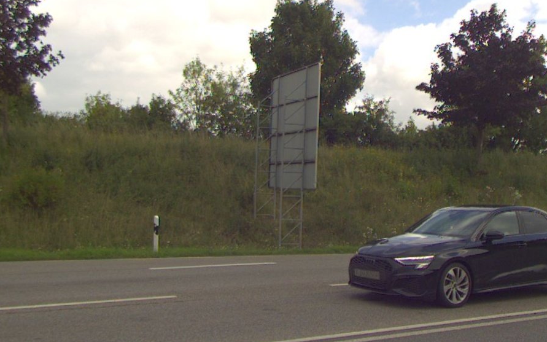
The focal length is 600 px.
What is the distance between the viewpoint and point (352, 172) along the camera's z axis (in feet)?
83.3

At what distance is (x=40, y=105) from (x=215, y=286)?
2443cm

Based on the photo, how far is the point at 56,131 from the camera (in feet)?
79.5

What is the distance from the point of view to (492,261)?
8.77 meters

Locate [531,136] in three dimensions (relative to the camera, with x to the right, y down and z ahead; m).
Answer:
(16.53, -2.14, 38.39)

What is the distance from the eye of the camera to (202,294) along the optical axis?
28.8 feet

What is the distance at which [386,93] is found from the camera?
1379 inches

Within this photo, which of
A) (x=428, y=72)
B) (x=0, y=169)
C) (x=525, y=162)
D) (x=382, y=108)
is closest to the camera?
(x=0, y=169)

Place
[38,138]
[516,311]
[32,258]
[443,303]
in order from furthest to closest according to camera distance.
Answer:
[38,138]
[32,258]
[443,303]
[516,311]

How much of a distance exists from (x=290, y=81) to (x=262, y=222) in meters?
4.77

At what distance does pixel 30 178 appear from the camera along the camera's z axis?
62.4 feet

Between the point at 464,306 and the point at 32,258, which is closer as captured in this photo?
the point at 464,306

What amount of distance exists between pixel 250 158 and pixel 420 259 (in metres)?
16.1

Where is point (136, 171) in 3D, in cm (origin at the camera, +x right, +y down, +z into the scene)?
(-485, 2, 2156)

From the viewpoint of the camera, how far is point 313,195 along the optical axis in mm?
23471

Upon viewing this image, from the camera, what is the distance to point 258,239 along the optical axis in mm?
20189

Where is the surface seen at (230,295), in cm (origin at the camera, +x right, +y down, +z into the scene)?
(-62, 174, 880)

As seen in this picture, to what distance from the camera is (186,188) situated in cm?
2146

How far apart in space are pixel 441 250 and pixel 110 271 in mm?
6146

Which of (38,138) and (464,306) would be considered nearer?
(464,306)

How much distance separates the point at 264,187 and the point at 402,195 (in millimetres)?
6372

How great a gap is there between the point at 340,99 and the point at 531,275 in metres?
25.4

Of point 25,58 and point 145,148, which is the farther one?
point 145,148
